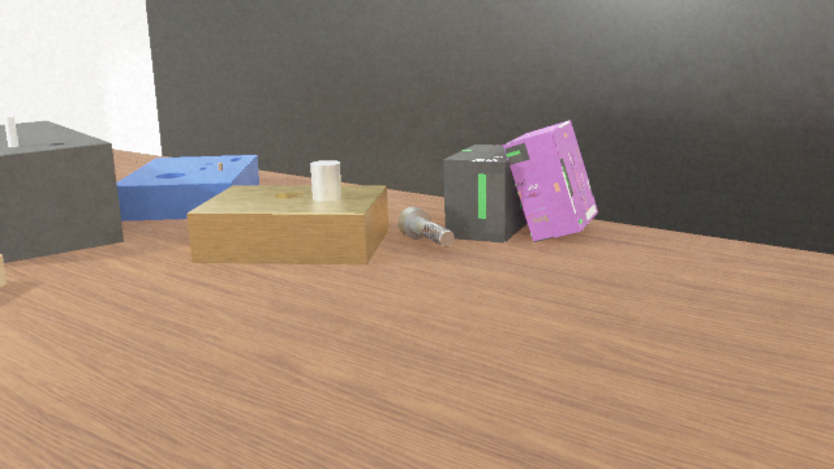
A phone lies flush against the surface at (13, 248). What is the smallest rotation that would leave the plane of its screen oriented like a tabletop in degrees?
90 degrees

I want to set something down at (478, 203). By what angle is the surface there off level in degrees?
90 degrees

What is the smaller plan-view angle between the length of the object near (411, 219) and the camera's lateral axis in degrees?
64 degrees

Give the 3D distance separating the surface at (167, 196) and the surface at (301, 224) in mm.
193 mm

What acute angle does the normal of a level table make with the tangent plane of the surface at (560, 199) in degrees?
0 degrees

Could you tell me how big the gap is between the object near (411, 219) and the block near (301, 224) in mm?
11 mm

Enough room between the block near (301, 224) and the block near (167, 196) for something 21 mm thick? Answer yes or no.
yes

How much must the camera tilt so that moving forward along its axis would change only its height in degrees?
75 degrees

